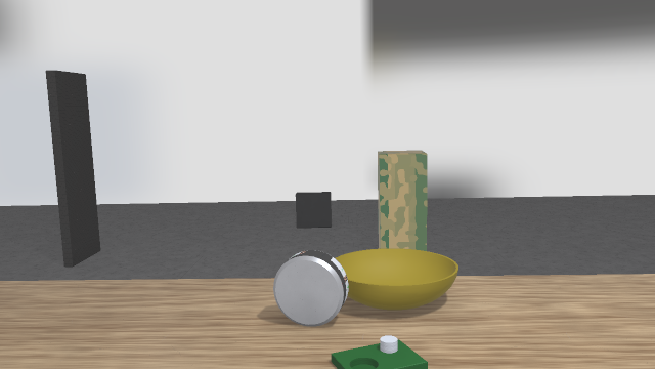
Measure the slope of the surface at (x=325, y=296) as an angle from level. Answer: 90°
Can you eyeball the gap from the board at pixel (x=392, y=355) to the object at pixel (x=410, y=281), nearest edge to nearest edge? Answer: 3in
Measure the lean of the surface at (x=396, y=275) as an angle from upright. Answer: 52°
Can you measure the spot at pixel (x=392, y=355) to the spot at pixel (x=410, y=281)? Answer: 9in
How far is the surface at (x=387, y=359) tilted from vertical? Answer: 90°
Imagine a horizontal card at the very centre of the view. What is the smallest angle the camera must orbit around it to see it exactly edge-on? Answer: 8°
